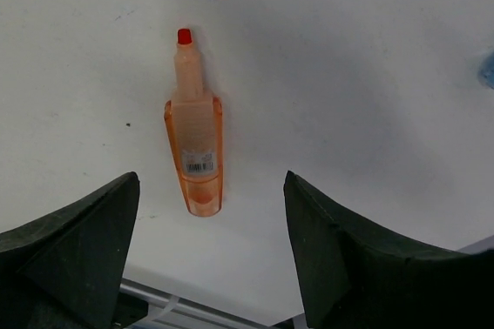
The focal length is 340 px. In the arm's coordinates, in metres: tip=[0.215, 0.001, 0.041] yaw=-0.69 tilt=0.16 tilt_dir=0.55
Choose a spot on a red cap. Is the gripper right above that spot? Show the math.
Red cap: pixel (185, 35)
Spot straight below the gripper: (208, 146)
Gap right in the picture ≈ -0.008 m
Gap up in the picture ≈ 0.055 m
Picture right, in the arm's axes = (cos(yaw), sin(yaw)) = (cos(-0.69), sin(-0.69)) = (0.771, -0.637)
Picture up, in the arm's axes = (-sin(yaw), cos(yaw)) = (0.637, 0.771)
Move = gap right * picture right + gap up * picture up = -0.008 * (0.771, -0.637) + 0.055 * (0.637, 0.771) = (0.029, 0.048) m
New position = tip + move = (0.215, 0.001) + (0.029, 0.048) = (0.244, 0.049) m
Length of the move = sqrt(0.029^2 + 0.048^2) = 0.056 m
Lined up (within 0.02 m)? 0.056 >= 0.02, so no
